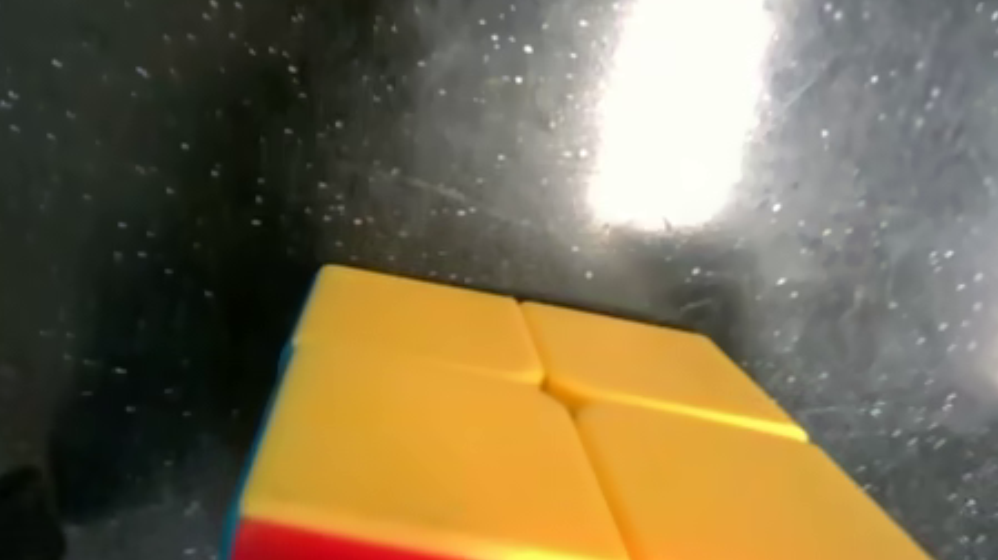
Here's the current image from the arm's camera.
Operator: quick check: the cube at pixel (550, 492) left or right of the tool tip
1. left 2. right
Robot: 2
